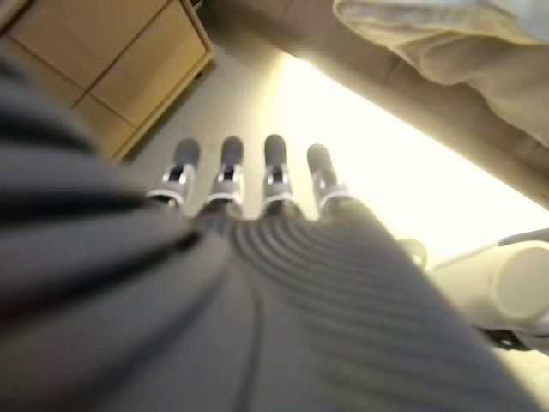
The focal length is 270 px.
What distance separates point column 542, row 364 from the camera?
~33.1 centimetres

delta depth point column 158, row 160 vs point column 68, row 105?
~11.9 centimetres

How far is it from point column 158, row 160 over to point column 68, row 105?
~16.0 centimetres

